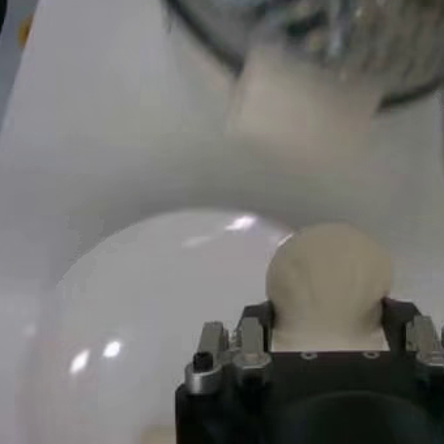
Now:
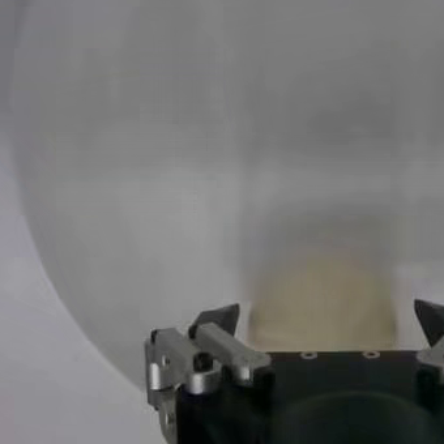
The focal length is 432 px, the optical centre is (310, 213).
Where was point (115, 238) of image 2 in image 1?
[65, 393]
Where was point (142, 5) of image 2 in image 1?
[120, 277]
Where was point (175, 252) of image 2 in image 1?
[97, 406]
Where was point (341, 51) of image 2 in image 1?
[218, 314]
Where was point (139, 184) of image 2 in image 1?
[89, 364]
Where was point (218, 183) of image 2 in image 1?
[133, 371]
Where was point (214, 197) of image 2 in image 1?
[129, 378]
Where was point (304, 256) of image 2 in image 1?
[171, 421]
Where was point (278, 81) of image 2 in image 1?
[181, 323]
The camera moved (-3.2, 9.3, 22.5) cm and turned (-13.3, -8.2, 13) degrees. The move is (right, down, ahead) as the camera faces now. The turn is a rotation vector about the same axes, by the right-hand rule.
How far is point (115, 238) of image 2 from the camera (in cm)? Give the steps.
In image 1: (65, 393)
Lens distortion: small
Corrected for the turn = (65, 393) rotated by (13.3, 8.2, -13) degrees = (184, 314)
Shift in y = 314 − 238 = 76 px
Pixels from centre = 314 − 213 = 101 px
Depth = (focal length × move down − pixels from centre × move ahead) ÷ shift = (432 × 9.3 − 101 × 22.5) ÷ 76 = (4017.6 − 2272.5) ÷ 76 = 1745.1 ÷ 76 = 23.0 cm
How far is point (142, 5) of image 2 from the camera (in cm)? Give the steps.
In image 1: (120, 277)
Lens distortion: small
Corrected for the turn = (120, 277) rotated by (13.3, 8.2, -13) degrees = (199, 208)
Shift in y = 208 − 5 = 203 px
Pixels from centre = 208 − 213 = -5 px
Depth = (focal length × move down − pixels from centre × move ahead) ÷ shift = (432 × 9.3 − (-5) × 22.5) ÷ 203 = (4017.6 − (-112.5)) ÷ 203 = 4130.1 ÷ 203 = 20.3 cm
